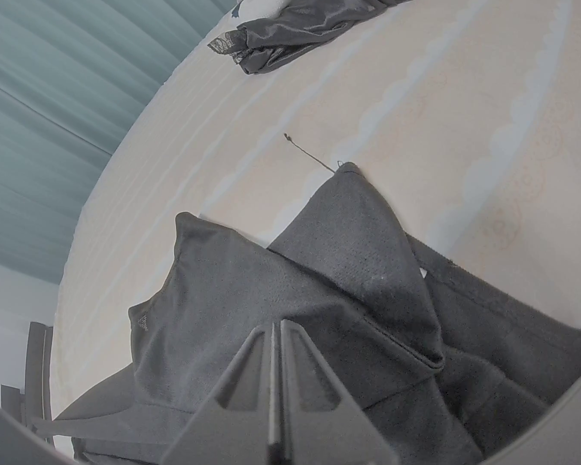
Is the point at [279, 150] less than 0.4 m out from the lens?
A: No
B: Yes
B
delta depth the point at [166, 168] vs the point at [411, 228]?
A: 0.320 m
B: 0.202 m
B
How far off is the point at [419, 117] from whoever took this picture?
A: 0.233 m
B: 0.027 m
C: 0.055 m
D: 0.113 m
D
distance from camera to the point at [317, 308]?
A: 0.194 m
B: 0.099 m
B
